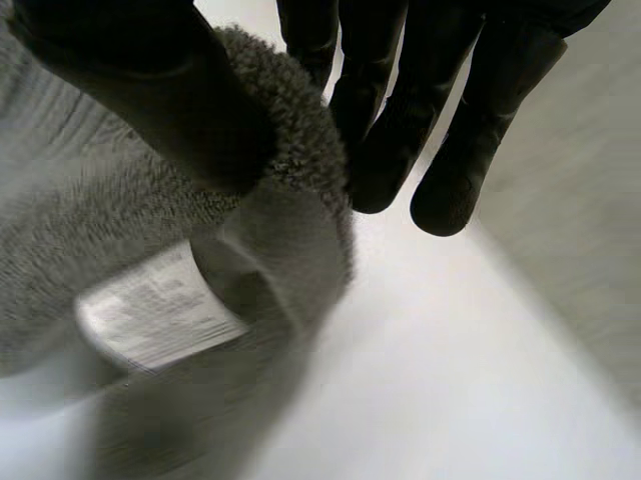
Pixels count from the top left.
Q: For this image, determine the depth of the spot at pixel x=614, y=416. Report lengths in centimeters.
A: 52.8 centimetres
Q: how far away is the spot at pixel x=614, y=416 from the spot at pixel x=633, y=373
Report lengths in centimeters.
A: 7.0 centimetres
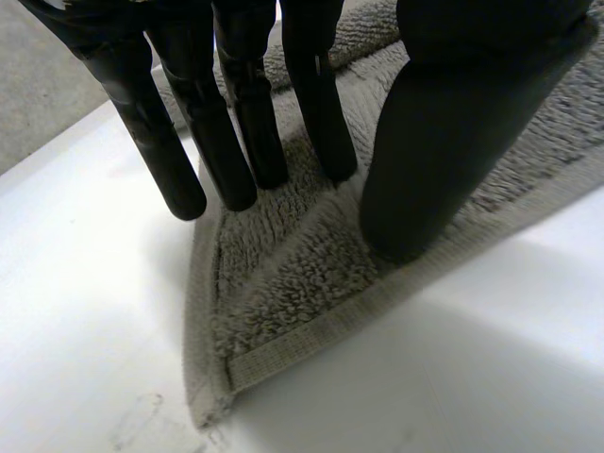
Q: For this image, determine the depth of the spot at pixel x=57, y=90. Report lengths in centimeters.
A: 53.5 centimetres
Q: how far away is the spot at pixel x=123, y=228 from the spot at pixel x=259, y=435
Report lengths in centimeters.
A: 24.7 centimetres
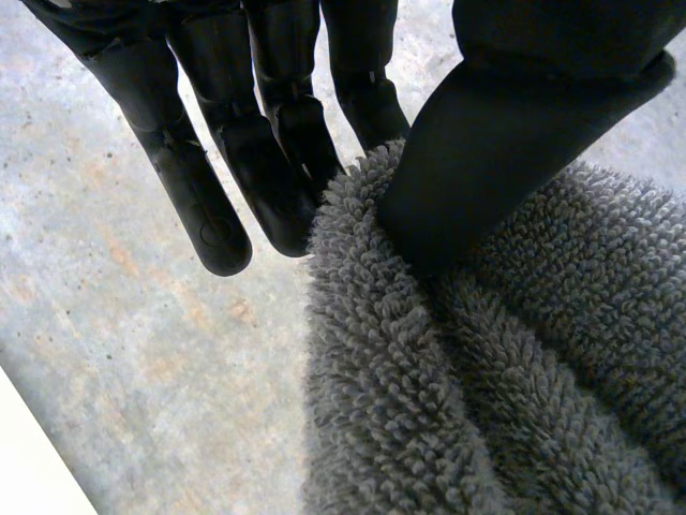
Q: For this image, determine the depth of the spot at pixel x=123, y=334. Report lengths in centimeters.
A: 63.8 centimetres
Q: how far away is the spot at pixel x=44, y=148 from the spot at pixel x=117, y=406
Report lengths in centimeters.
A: 43.0 centimetres
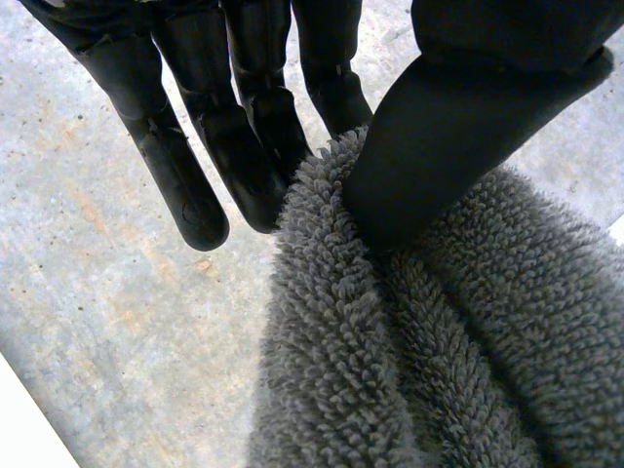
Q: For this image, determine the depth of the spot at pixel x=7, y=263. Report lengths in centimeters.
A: 60.4 centimetres
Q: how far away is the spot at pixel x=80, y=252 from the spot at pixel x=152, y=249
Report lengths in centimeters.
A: 11.4 centimetres
